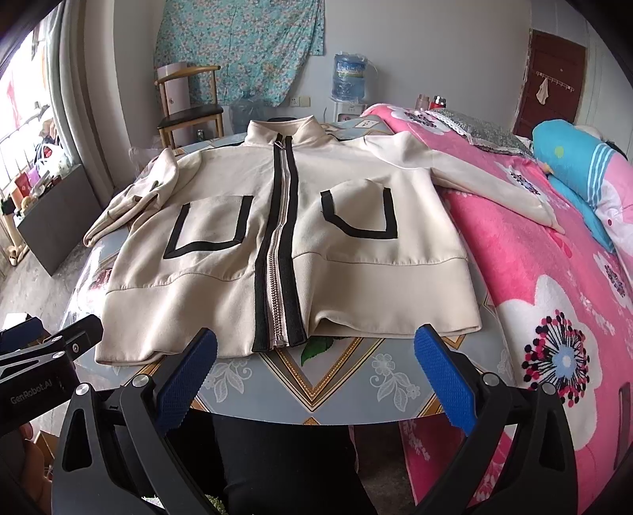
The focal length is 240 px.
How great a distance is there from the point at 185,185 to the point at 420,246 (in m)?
0.41

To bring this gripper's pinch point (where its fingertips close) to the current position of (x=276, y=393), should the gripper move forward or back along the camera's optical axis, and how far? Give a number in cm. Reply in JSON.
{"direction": "forward", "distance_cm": 6.1}

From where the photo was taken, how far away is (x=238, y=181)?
1.319 feet

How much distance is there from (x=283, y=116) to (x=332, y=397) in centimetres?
207.6

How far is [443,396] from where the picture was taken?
0.237ft

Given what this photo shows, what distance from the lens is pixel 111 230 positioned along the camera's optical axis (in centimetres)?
32.6

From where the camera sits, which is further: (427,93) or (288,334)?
(427,93)

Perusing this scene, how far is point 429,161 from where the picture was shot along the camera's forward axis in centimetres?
44.6

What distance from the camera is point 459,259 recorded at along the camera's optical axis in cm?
26.8

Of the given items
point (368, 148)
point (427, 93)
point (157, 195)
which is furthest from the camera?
point (427, 93)

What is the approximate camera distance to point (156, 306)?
0.23m

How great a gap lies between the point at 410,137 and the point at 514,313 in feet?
1.38

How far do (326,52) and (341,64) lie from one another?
0.736ft

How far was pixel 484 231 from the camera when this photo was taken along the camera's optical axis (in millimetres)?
324

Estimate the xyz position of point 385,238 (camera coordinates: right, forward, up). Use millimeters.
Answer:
(95, 313, 32)

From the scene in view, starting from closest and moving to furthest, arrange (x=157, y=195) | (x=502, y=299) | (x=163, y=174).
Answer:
(x=502, y=299)
(x=157, y=195)
(x=163, y=174)

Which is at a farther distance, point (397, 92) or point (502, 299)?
point (397, 92)

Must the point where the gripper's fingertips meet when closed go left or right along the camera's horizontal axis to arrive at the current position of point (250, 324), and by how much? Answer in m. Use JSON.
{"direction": "left", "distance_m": 0.059}

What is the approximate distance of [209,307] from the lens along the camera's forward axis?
0.754 feet

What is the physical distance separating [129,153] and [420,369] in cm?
182.2

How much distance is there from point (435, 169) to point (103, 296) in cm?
58.9

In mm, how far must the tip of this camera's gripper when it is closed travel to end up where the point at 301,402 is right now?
102

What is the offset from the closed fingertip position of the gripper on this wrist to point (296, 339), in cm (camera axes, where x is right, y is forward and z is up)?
(-1.6, 7.4, -2.9)

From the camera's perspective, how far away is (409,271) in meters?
0.28

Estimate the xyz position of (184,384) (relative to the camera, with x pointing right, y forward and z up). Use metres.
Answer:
(-0.047, 0.073, -0.045)

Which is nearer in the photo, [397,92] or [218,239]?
[218,239]

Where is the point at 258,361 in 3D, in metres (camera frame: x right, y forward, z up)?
(-0.050, 0.209, -0.091)
